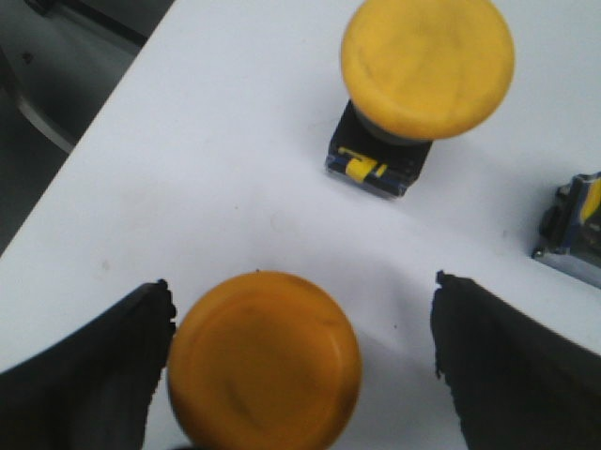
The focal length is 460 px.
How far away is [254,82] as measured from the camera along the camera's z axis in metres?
0.180

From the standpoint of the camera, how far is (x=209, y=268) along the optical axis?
0.167 metres

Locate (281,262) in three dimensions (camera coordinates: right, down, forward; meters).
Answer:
(-0.007, 0.021, 0.168)

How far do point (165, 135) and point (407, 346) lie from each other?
118mm

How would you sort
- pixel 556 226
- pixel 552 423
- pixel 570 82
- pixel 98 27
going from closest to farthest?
pixel 552 423
pixel 556 226
pixel 570 82
pixel 98 27

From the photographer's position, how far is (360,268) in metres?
0.167

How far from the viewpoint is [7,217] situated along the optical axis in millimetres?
930

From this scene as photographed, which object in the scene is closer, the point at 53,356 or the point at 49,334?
the point at 53,356

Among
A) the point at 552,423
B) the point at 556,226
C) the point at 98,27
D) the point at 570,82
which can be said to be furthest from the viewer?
the point at 98,27

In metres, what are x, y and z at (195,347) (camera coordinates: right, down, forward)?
(-0.021, 0.028, 0.090)

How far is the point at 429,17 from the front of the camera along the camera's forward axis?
0.101 metres

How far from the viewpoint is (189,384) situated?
89 mm

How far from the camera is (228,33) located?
0.604ft

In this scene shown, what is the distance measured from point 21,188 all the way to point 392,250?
0.984 m

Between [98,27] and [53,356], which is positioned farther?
[98,27]

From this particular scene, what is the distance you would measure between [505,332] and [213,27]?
15.5cm

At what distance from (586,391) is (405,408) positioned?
0.334ft

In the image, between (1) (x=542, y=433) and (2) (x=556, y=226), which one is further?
(2) (x=556, y=226)

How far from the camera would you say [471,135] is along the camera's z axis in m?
0.176

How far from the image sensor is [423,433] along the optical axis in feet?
0.514

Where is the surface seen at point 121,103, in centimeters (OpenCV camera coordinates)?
(-6.9, -3.9, 17.9)

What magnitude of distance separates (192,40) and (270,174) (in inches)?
2.49

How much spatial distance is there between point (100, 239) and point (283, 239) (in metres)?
0.067
